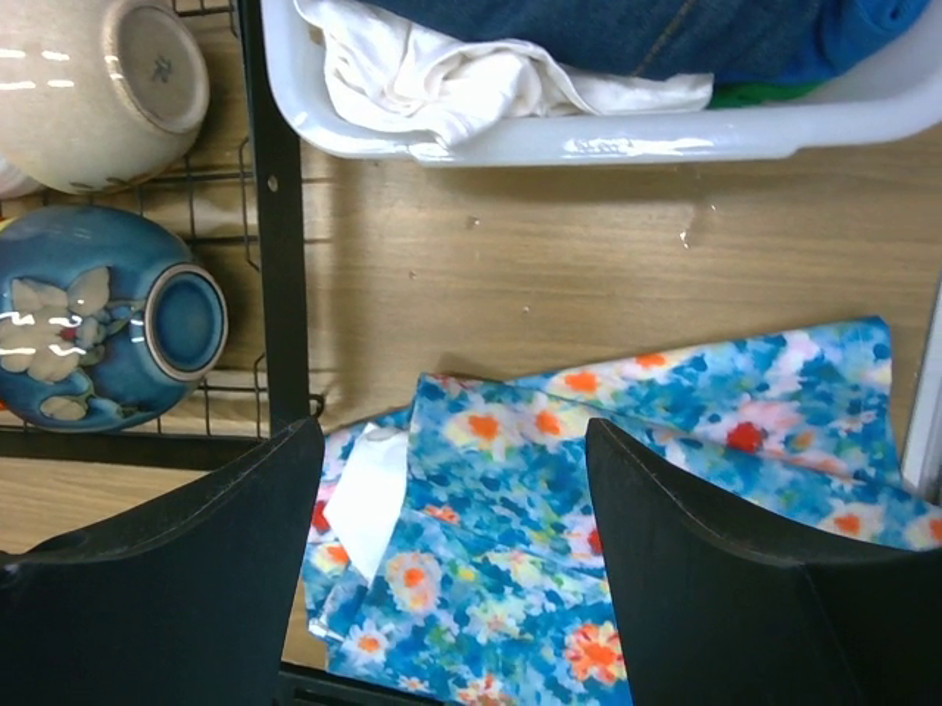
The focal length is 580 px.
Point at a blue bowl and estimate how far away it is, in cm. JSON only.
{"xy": [112, 316], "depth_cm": 26.3}
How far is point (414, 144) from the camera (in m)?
0.225
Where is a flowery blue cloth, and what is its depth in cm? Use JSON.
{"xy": [486, 606], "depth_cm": 35.2}
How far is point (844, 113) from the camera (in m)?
0.197
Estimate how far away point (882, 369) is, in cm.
28.1
